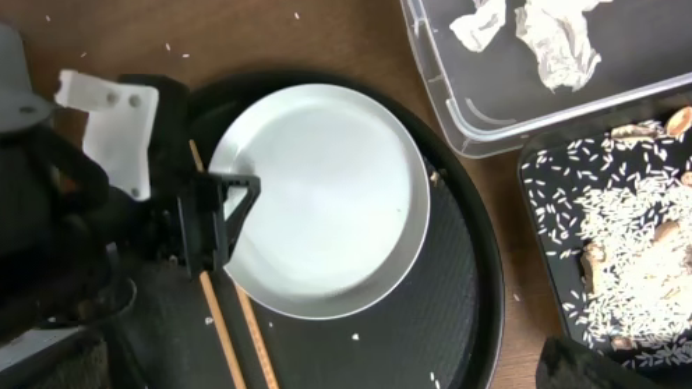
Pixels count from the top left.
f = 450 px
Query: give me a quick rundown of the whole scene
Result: A black gripper on the left is at the rim of a shallow round dish, which sits on a dark round tray with a pair of thin sticks. To the right there's a clear plastic container with crumpled white tissue in it, and a dark tray scattered with what look like rice grains and a few brownish pieces. Some stray grains are also lying on the brown table.
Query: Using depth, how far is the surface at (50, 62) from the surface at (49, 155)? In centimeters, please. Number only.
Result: 34.3
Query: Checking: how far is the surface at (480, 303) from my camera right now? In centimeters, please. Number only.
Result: 34.7
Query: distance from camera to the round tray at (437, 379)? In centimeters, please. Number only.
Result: 35.3
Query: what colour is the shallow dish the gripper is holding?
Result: It's white, or a very light grey.
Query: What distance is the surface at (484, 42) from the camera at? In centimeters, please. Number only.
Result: 34.5
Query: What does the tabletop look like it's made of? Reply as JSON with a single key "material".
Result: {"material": "wood"}
